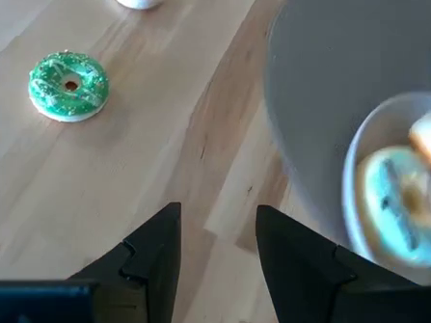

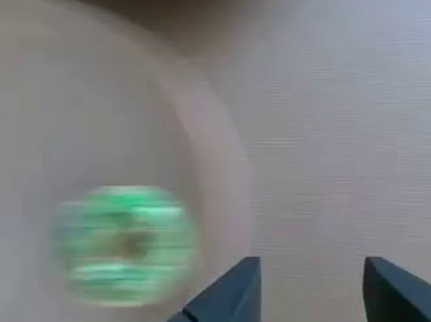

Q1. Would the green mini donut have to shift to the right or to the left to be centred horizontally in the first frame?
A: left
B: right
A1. B

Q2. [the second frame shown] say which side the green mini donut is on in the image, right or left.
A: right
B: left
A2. B

